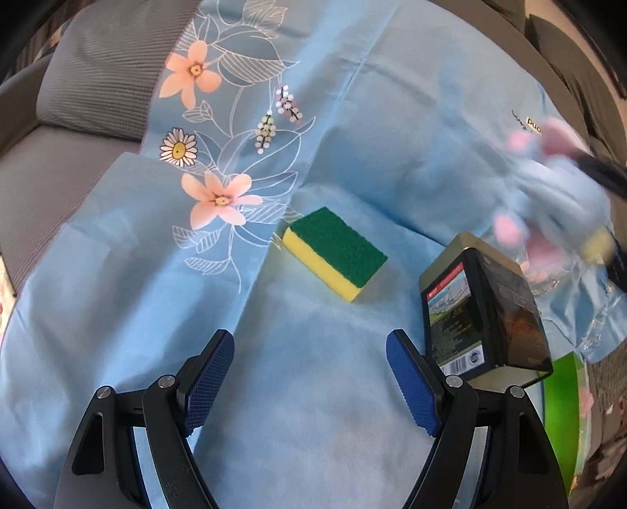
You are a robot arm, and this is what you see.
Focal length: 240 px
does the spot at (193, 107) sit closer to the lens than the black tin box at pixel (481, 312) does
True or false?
false
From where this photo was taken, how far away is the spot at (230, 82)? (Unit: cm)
21.7
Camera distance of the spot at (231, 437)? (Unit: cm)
12.4
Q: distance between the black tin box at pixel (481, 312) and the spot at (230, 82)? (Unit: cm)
35.2
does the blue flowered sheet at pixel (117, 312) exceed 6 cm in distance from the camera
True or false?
true
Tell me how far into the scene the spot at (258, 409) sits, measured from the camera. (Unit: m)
0.142
